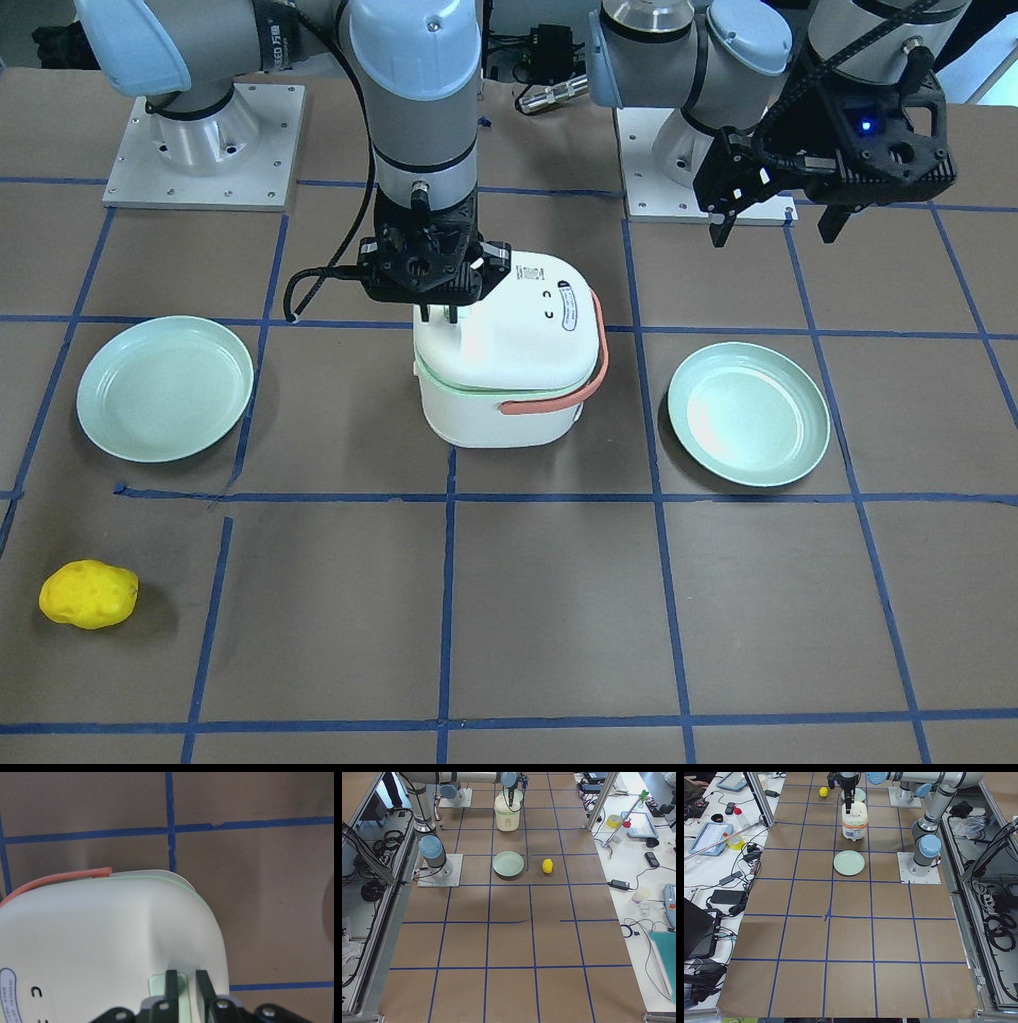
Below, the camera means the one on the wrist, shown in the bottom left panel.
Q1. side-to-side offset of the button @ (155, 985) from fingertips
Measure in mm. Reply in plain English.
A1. 21 millimeters left, more or less.

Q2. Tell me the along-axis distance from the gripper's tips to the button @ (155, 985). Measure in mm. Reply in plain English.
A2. 7 millimeters or so.

